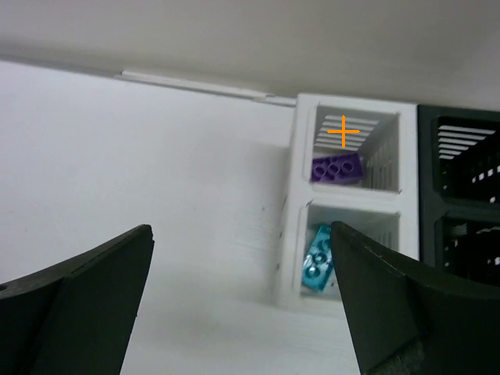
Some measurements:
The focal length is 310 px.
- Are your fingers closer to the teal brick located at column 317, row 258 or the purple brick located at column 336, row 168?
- The teal brick
